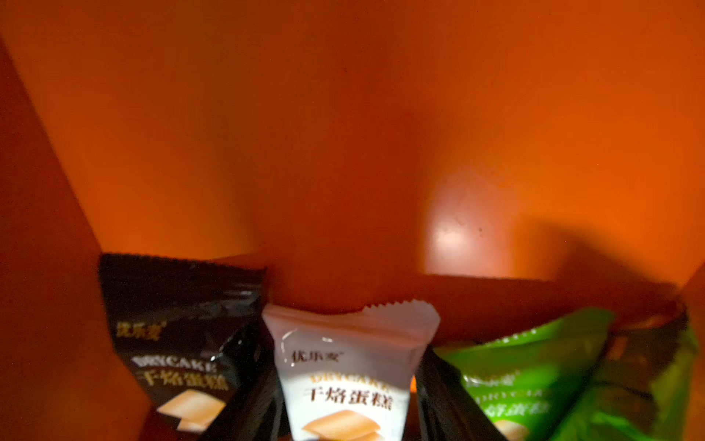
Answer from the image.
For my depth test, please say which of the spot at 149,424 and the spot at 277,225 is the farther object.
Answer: spot at 149,424
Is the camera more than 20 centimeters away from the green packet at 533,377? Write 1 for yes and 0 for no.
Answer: 0
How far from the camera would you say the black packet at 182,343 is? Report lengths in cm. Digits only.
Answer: 7.3
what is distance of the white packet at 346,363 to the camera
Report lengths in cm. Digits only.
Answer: 7.7
